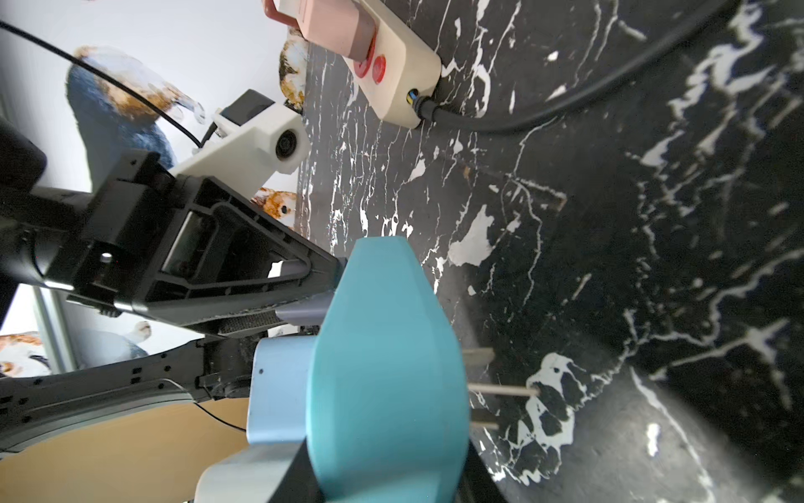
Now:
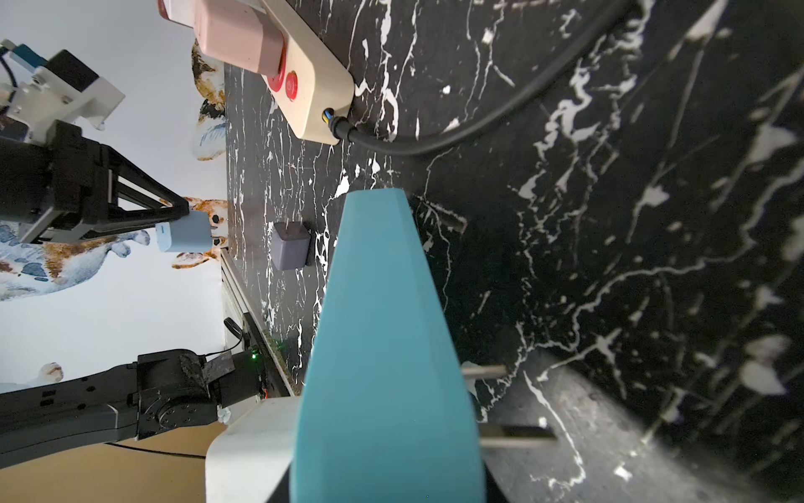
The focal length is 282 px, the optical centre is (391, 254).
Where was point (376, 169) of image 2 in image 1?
[458, 149]
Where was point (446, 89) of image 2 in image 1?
[553, 56]
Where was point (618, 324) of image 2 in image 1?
[783, 314]
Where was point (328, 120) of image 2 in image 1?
[413, 101]
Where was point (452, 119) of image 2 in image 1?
[557, 86]
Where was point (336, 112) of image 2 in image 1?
[421, 93]
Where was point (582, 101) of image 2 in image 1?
[747, 43]
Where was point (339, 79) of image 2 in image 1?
[428, 59]
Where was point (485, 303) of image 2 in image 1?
[583, 287]
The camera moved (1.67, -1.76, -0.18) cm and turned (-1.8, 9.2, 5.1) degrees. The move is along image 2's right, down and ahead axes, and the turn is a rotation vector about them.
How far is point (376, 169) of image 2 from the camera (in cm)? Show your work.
In image 1: (458, 149)
Lens distortion: small
Corrected for the turn = (458, 149) rotated by (1.8, -9.2, -5.1) degrees = (402, 138)
Disparity in y = 138 - 169 = -31 px
Pixels from centre = 138 - 254 = -116 px
Depth = (focal length · move down - pixels from centre · move ahead) / disparity = (282 · (-1.76) - (-116) · (-0.18)) / (-31) = (-496.32 - 20.88) / (-31) = -517.2 / (-31) = 16.7 cm
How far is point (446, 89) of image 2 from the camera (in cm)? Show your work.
In image 1: (553, 56)
Lens distortion: small, but non-square pixels can throw off triangulation
Estimated depth ≈ 12.8 cm
